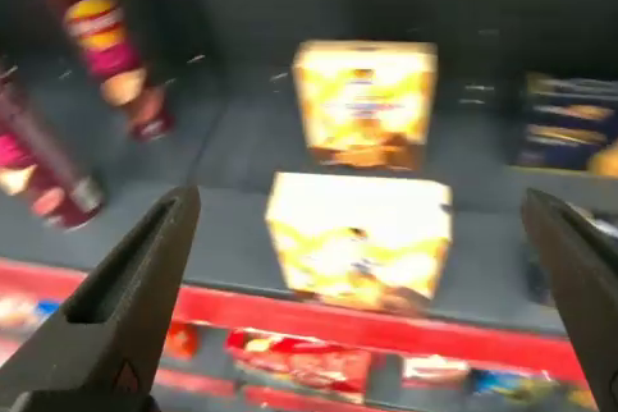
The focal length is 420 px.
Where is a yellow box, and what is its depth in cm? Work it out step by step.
Location: (358, 228)
Edge pixels: (273, 239), (446, 248)
Size in the image = sqrt((446 - 273)**2 + (248 - 239)**2) = 173 px
Actual size ~ 12.0 cm
Depth = focal length * actual size / size in the image = 420 * 12.0 / 173 = 29.1 cm
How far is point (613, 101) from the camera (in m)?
0.38
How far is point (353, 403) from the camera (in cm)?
71.8
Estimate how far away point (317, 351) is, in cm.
66.1
